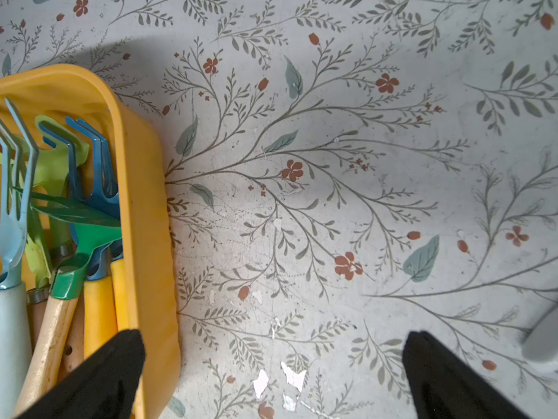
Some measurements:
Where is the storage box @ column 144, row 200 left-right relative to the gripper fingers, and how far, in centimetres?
left by 9.2cm
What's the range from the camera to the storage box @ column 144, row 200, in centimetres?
19.0cm
